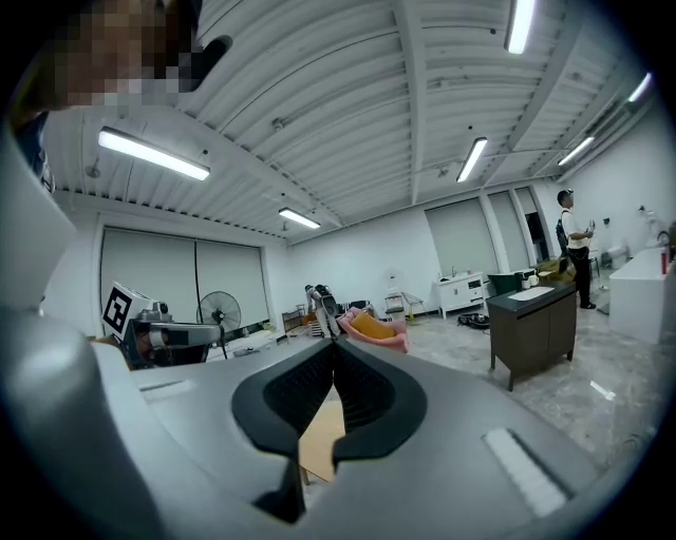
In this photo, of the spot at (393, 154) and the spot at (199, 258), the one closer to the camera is the spot at (393, 154).
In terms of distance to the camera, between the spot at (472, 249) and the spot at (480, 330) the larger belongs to the spot at (472, 249).
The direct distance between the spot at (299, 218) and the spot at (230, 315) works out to seven feet.
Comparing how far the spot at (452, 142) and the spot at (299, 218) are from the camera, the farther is the spot at (299, 218).
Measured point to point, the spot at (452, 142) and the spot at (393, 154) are three feet apart.
